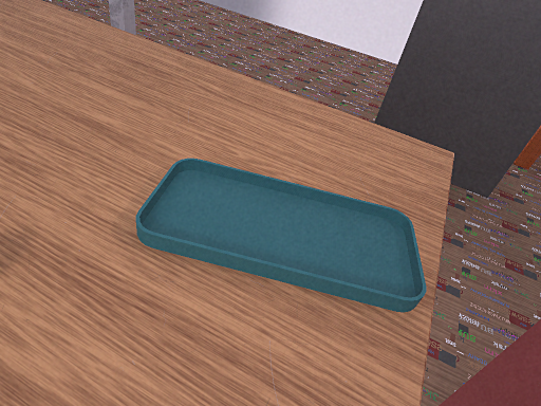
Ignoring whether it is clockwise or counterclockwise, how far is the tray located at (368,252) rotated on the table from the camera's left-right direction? roughly 10 deg
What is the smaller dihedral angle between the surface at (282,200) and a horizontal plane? roughly 0 deg
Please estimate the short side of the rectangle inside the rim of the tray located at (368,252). roughly 5.5 inches
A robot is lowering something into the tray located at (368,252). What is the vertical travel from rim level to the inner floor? roughly 0.6 inches
